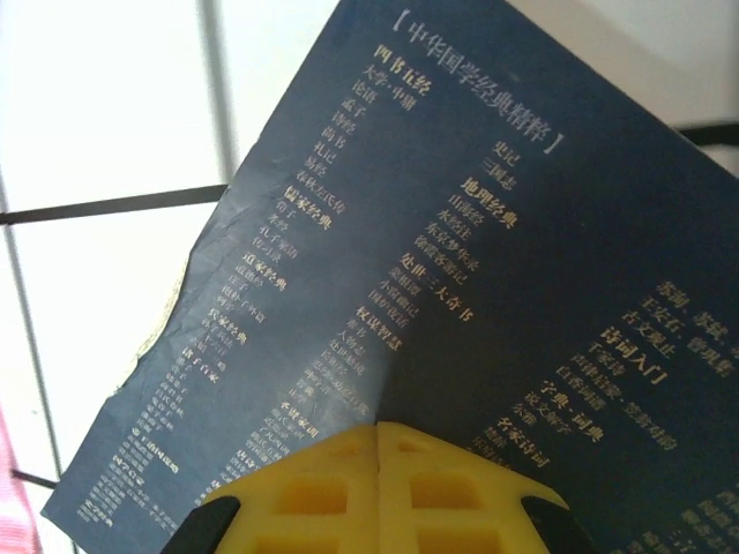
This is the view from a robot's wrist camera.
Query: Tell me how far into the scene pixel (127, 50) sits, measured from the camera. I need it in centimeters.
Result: 11.5 cm.
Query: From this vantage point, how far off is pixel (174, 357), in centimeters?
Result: 10.9 cm.
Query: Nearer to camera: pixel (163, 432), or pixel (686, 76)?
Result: Pixel (686, 76).
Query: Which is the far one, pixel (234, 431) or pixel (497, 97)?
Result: Pixel (234, 431).
